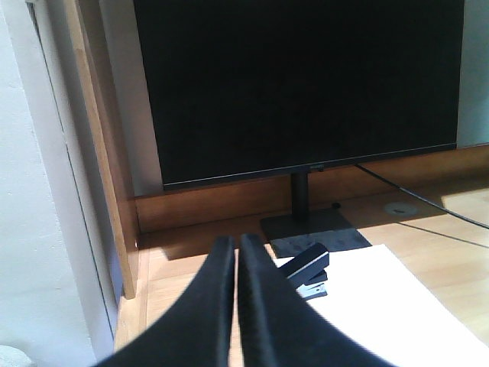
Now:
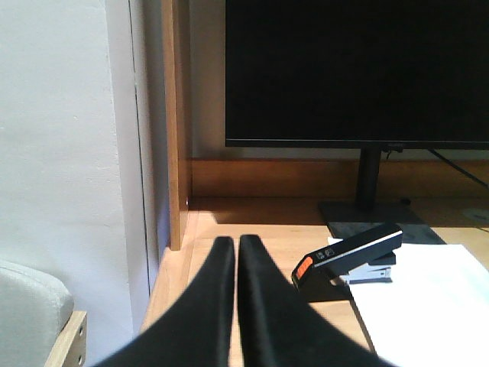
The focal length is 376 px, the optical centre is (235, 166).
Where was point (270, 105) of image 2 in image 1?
[201, 146]
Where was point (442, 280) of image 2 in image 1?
[368, 284]
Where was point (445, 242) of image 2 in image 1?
[370, 244]
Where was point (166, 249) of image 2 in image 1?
[122, 298]
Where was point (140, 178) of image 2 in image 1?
[85, 232]
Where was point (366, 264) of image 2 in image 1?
[302, 285]
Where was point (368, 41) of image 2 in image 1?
[279, 79]
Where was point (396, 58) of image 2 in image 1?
[306, 91]
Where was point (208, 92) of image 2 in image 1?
[141, 132]
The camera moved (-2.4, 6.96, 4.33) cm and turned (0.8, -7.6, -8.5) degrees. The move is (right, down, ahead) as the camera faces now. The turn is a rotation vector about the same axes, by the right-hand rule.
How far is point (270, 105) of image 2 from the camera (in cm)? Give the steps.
In image 1: (201, 146)
Lens distortion: small
Without the rotation = (201, 146) rotated by (-0.8, 7.6, 8.5) degrees = (254, 150)
Shift in y = 150 - 105 = 45 px
Pixels from centre = 150 - 166 = -16 px
Depth = (focal length * move down - pixels from centre * move ahead) / shift = (376 * 6.96 - (-16) * 4.33) / 45 = (2616.96 - (-69.28)) / 45 = 2686.24 / 45 = 59.7 cm
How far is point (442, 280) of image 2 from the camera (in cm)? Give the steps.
In image 1: (368, 284)
Lens distortion: small
Without the rotation = (368, 284) rotated by (-0.8, 7.6, 8.5) degrees = (407, 320)
Shift in y = 320 - 280 = 40 px
Pixels from centre = 320 - 166 = 154 px
Depth = (focal length * move down - pixels from centre * move ahead) / shift = (376 * 6.96 - 154 * 4.33) / 40 = (2616.96 - 666.82) / 40 = 1950.14 / 40 = 48.8 cm
